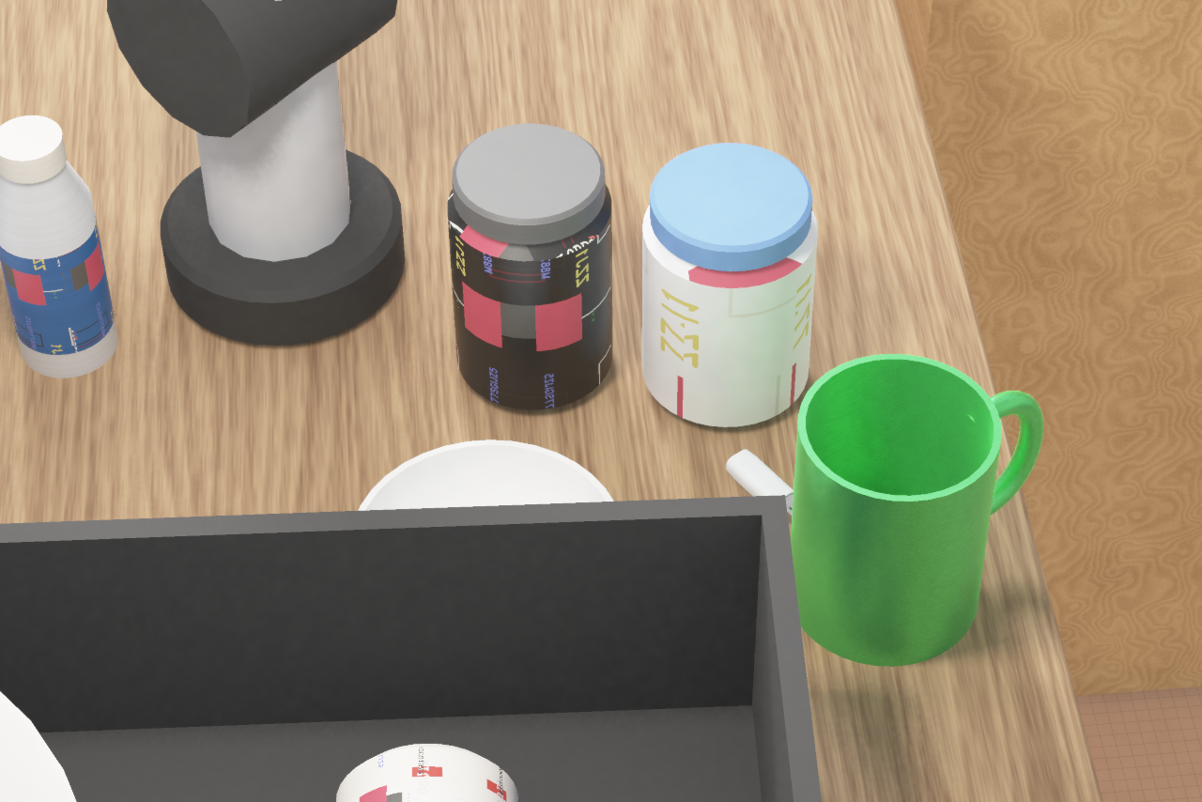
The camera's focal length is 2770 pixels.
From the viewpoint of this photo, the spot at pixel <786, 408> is 1.2 m away.
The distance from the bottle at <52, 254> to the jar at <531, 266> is 0.2 m.
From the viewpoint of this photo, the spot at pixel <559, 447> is 1.2 m away.
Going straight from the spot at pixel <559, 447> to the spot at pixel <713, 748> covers 0.2 m.
